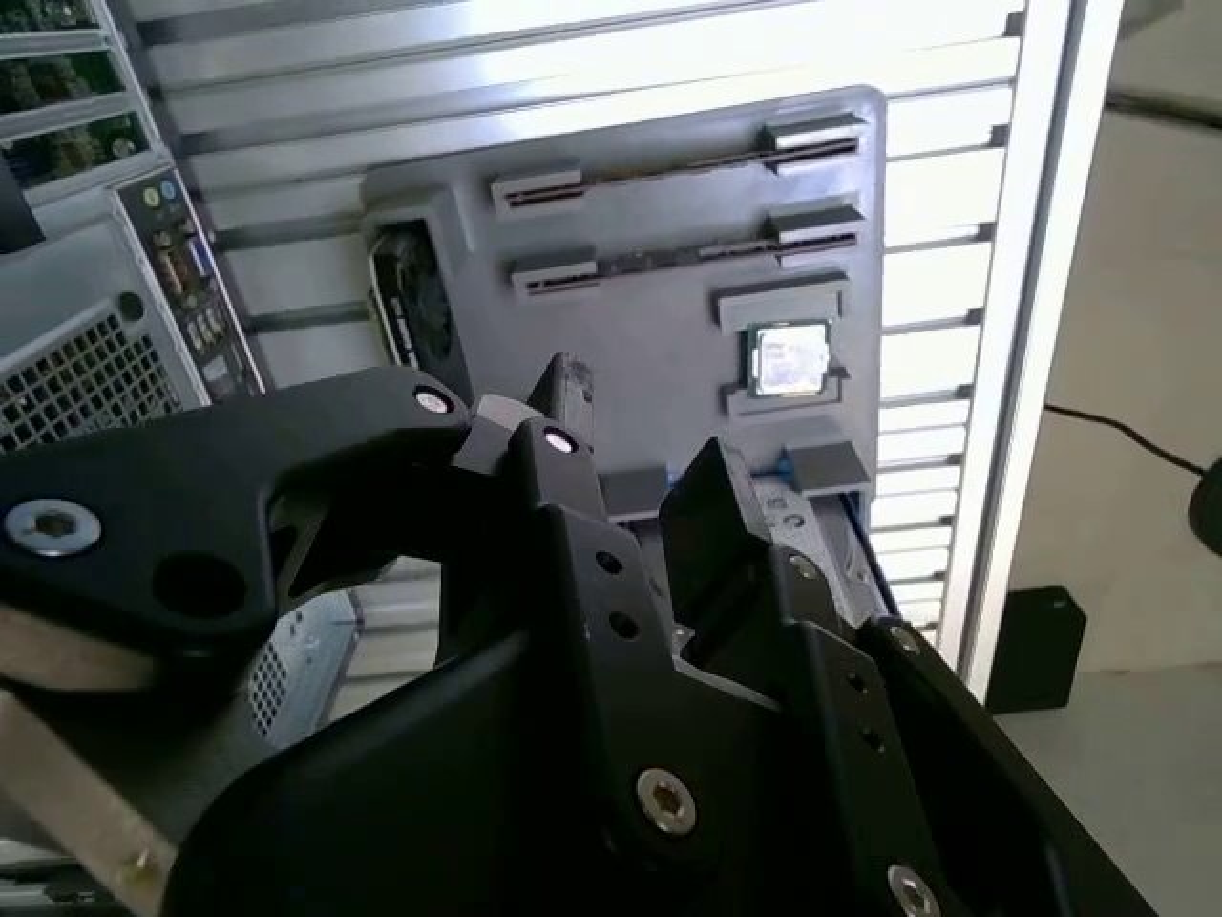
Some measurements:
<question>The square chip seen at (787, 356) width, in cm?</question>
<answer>My estimate is 3.6 centimeters.</answer>
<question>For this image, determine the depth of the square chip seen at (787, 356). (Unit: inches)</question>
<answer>Looks like 13.4 inches.</answer>
